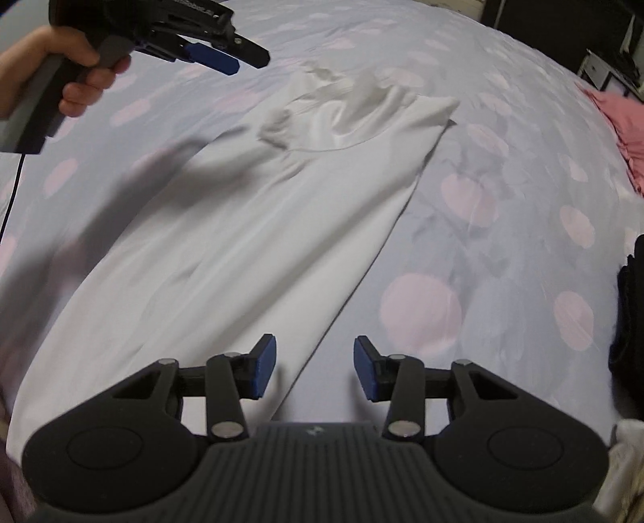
Is it the case that the long white garment at x=250, y=225 is closer to the camera than the spot at x=305, y=403? Nope.
Is it the case that the spot at x=400, y=196 is closer to the camera than the spot at x=326, y=130? Yep.
Is it the case that the spot at x=397, y=318 is closer to the camera than the spot at x=443, y=506? Nope.
